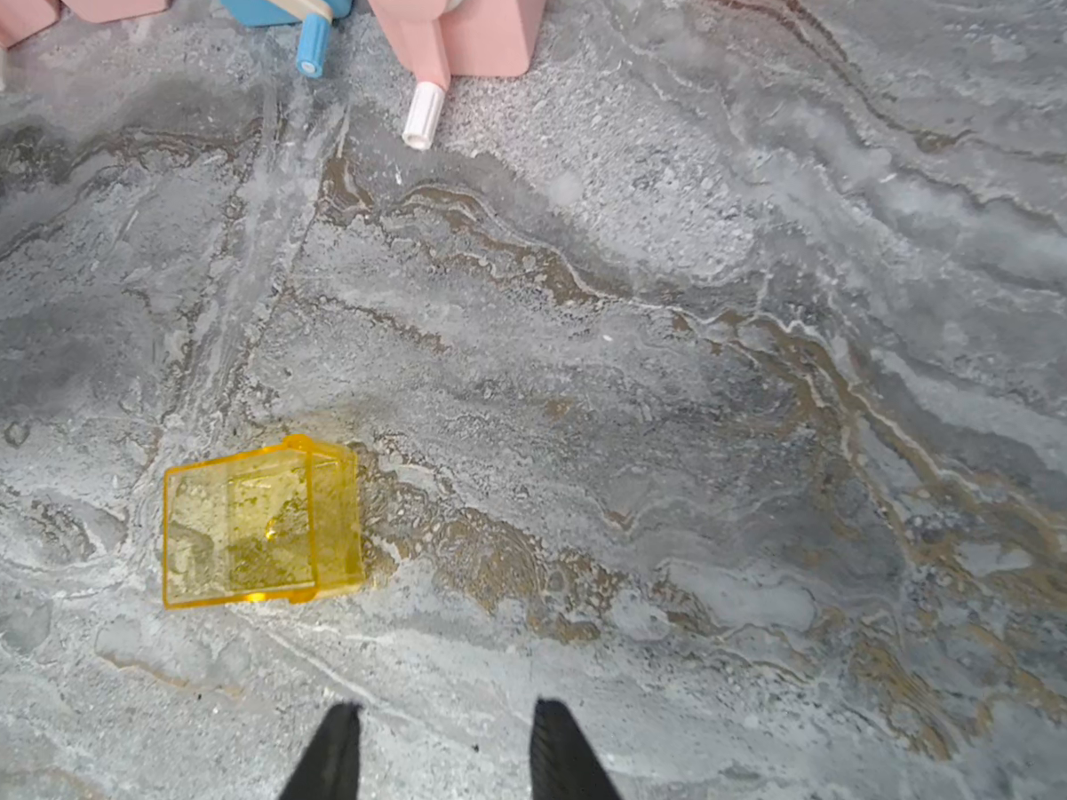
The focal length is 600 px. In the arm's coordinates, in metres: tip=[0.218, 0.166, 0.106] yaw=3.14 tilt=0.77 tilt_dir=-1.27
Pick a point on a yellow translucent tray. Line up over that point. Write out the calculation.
Yellow translucent tray: pixel (260, 514)
Going straight down, the gripper lands at: (542, 658)
Error right in the image ≈ -0.104 m
Error up in the image ≈ 0.043 m
Image right, in the arm's axes = (cos(yaw), sin(yaw)) = (cos(3.14), sin(3.14)) = (-1.000, 0.002)
Image up, in the arm's axes = (-sin(yaw), cos(yaw)) = (-0.002, -1.000)
Move = error right · image right + error up · image up = -0.104 · (-1.000, 0.002) + 0.043 · (-0.002, -1.000) = (0.104, -0.043) m
Goal = tip + move = (0.218, 0.166) + (0.104, -0.043) = (0.322, 0.123) m
Distance to move = √(0.104² + (-0.043)²) = 0.113 m
Lined up to begin with (within 0.02 m)? 0.113 ≥ 0.02, so no
